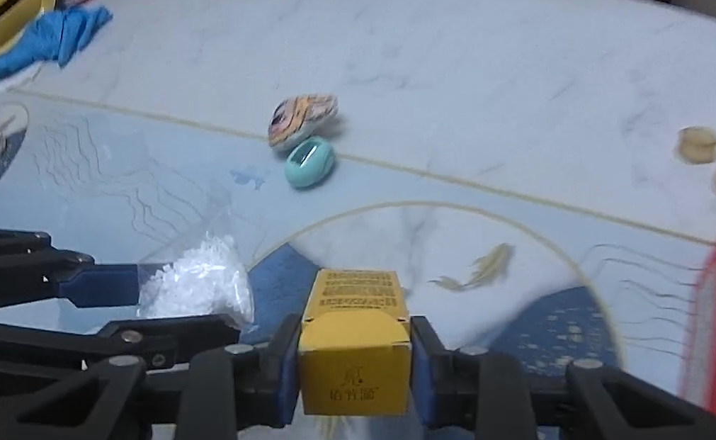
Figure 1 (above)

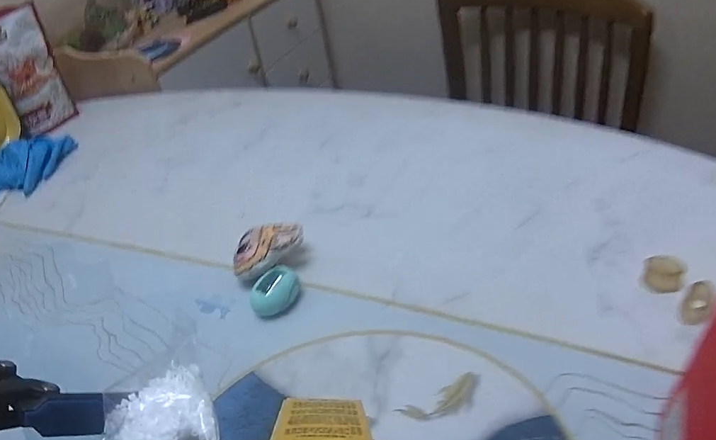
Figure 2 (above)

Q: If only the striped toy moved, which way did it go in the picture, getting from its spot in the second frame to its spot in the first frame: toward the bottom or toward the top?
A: Toward the top.
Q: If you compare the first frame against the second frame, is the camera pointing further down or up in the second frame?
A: Up.
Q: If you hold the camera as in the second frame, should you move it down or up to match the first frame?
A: Down.
